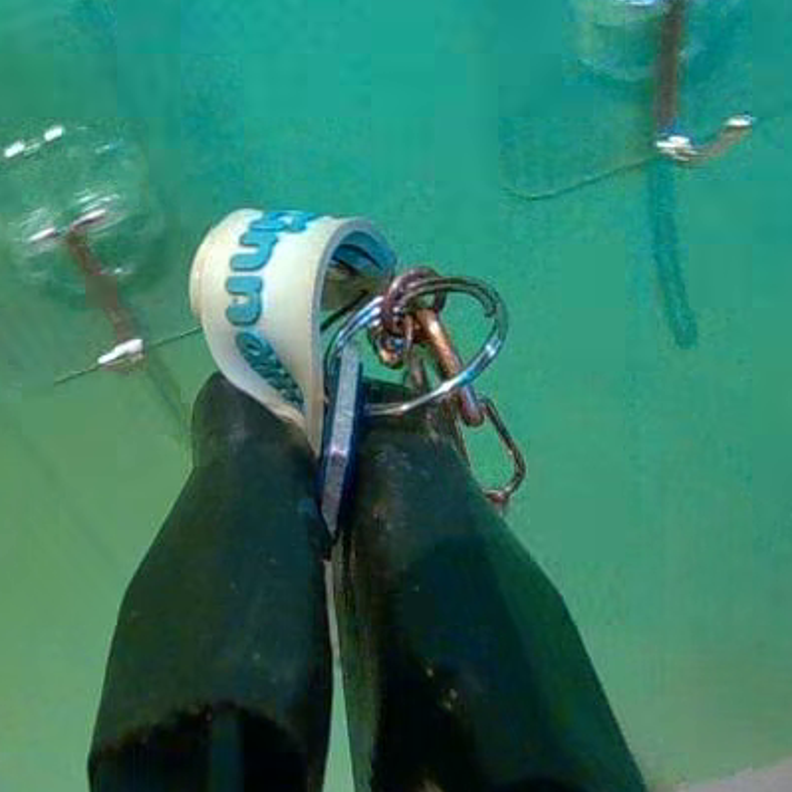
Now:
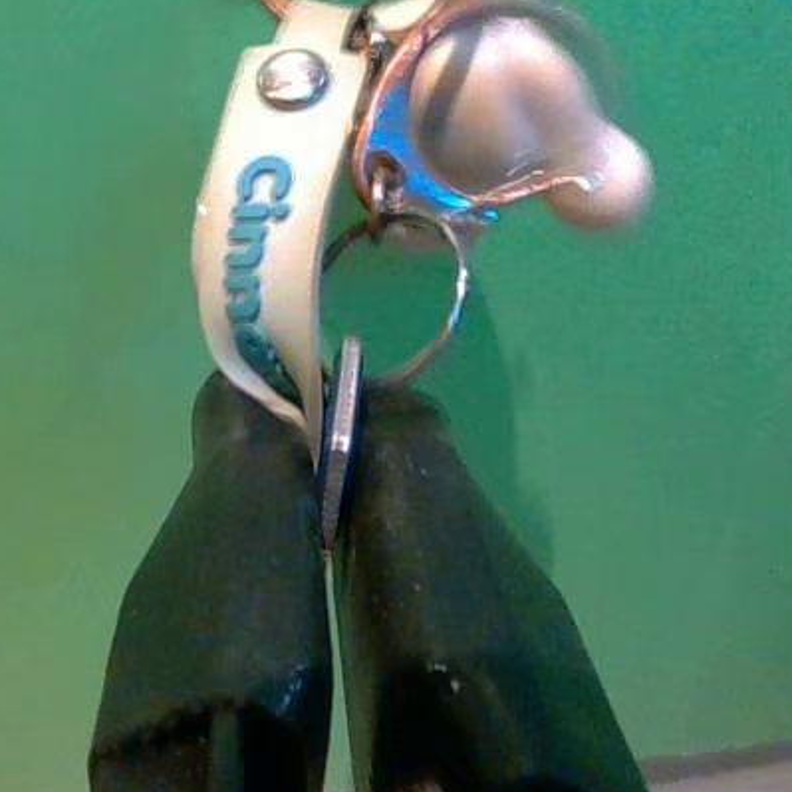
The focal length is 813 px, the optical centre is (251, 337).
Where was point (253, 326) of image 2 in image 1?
moved
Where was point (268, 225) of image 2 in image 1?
moved
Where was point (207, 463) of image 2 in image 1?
on the gripper
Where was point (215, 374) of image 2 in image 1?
on the gripper
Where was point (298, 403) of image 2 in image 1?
on the gripper
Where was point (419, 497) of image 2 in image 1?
on the gripper
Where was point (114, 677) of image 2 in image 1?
on the gripper
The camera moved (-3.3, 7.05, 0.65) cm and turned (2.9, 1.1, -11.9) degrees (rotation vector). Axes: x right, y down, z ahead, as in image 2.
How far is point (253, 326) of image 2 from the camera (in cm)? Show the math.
In image 1: it moved, so can't triangulate
Depth by eye: about 8.5 cm
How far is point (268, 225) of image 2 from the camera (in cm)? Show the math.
In image 1: it moved, so can't triangulate
Depth by eye: about 8.6 cm
